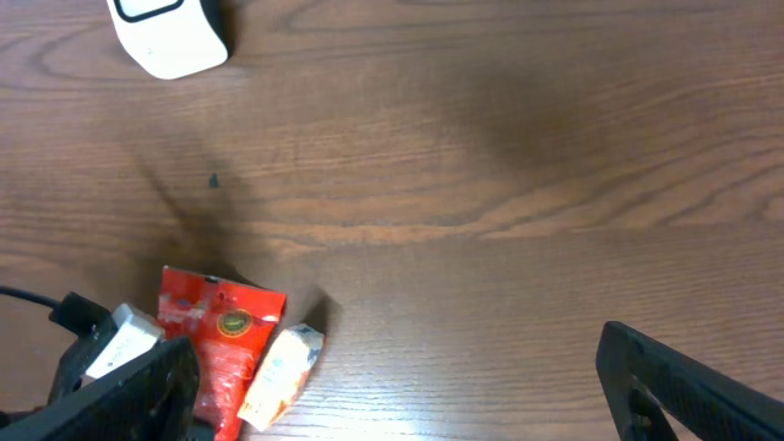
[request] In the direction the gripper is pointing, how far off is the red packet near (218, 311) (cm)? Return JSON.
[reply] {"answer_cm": 21.0}
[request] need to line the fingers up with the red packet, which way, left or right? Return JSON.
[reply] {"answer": "left"}
